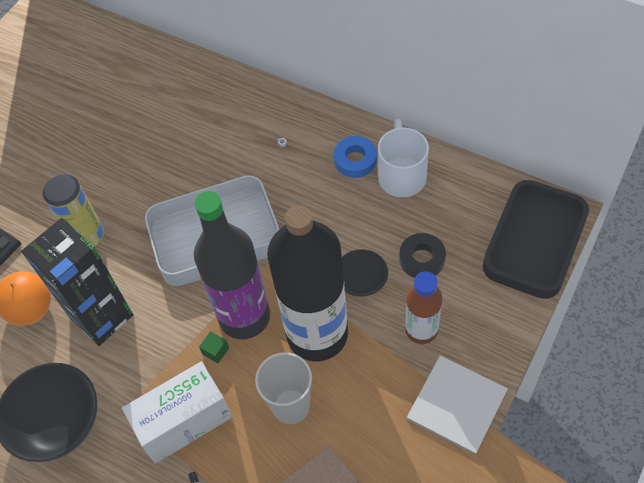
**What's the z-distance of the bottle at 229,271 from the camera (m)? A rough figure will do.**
1.1 metres

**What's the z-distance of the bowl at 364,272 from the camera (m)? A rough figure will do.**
1.3 metres

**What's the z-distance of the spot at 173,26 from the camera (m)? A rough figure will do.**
1.5 metres

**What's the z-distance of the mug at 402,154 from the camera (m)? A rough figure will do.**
1.4 metres

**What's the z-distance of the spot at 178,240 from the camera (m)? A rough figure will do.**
1.3 metres

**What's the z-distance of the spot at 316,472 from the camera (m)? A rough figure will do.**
1.1 metres

